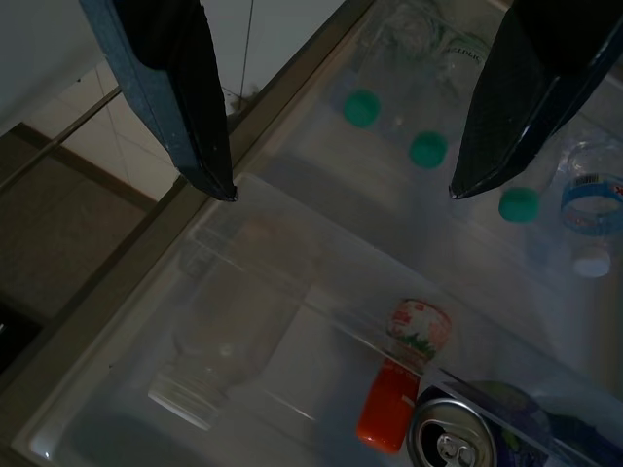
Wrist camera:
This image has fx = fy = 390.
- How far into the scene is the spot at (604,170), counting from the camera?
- about 395 millimeters
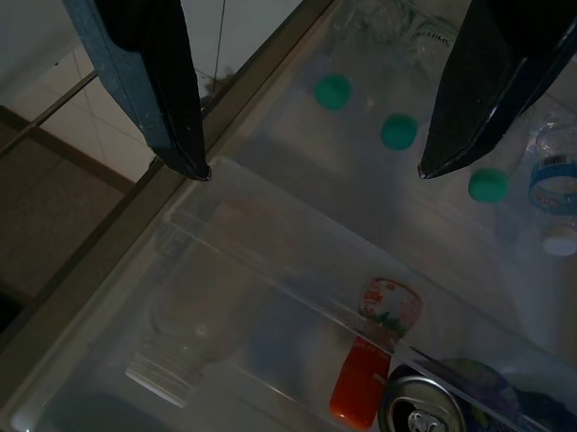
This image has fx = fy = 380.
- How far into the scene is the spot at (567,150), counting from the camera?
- about 401 millimeters
